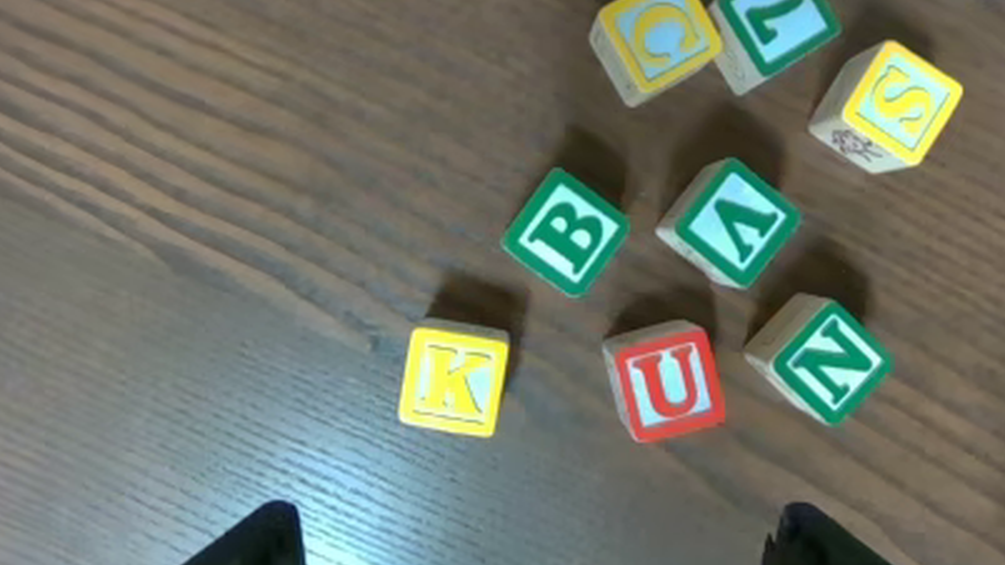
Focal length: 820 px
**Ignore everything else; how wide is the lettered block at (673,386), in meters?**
Close to 0.033 m.

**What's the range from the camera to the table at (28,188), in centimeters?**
That's 27.3 cm.

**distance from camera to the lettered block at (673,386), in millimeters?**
252 mm.

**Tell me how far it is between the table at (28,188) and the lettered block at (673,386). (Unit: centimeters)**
They're about 22.5 cm apart.

